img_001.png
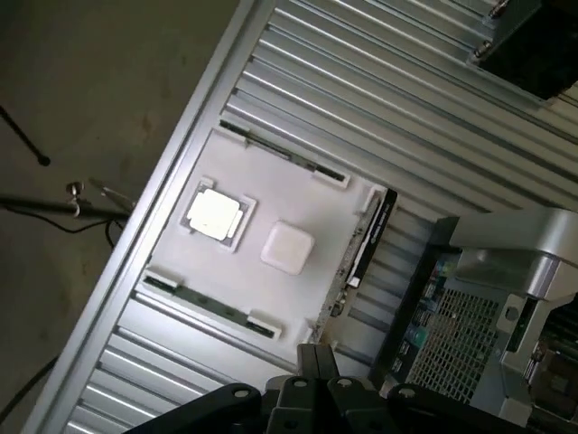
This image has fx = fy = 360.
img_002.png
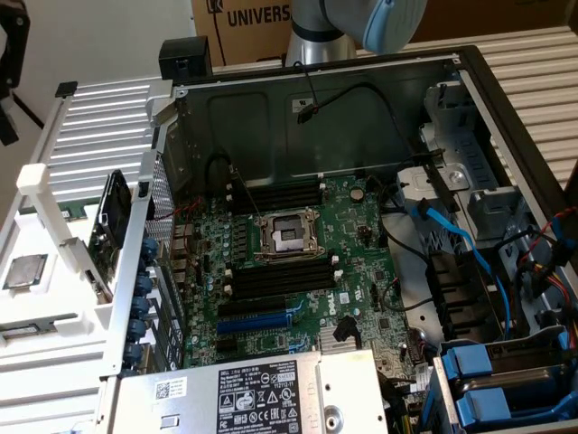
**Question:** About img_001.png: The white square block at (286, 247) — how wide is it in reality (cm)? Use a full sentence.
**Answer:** Width-wise, the white square block at (286, 247) comes in at 2.8 cm.

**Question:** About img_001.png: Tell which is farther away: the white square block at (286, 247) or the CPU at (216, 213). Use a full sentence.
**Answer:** Ranking the white square block at (286, 247) and the CPU at (216, 213) by depth, the farther comes out as the CPU.

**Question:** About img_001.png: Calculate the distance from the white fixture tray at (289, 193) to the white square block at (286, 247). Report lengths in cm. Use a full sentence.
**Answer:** Measured in 3D, the distance from the white fixture tray at (289, 193) to the white square block at (286, 247) is 15.2 cm.

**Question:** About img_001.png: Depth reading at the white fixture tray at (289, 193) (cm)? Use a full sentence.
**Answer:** The depth of the white fixture tray at (289, 193) is 37.2 cm.

